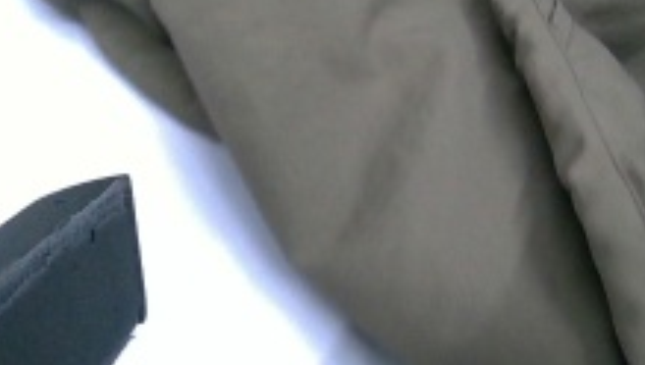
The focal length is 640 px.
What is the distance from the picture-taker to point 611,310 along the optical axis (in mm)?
132

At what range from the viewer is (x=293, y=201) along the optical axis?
15.9 centimetres

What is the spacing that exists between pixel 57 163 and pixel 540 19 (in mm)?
146

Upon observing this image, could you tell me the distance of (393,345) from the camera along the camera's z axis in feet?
0.477

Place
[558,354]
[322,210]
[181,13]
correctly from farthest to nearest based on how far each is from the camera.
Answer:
1. [181,13]
2. [322,210]
3. [558,354]

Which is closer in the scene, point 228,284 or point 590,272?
point 590,272

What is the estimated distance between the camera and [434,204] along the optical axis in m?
0.151

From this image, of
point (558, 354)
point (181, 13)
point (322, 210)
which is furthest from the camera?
point (181, 13)

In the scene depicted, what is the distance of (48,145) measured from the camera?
195 millimetres

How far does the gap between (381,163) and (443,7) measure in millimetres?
66

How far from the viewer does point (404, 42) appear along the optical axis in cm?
18.2

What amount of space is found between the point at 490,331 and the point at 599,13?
0.174m

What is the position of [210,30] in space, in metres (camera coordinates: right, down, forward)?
(-0.030, -0.042, 0.179)

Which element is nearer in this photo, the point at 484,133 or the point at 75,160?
the point at 484,133

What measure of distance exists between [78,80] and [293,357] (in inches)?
4.46

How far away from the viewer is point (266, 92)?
17.0 cm

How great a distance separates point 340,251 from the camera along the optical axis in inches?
5.94

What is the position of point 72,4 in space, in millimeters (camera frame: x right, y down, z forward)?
(-83, -60, 221)

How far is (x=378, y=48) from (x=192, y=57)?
0.051m

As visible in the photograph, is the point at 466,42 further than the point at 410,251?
Yes

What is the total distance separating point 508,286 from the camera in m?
0.141

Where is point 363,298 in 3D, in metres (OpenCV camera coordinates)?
(0.010, 0.026, 0.147)
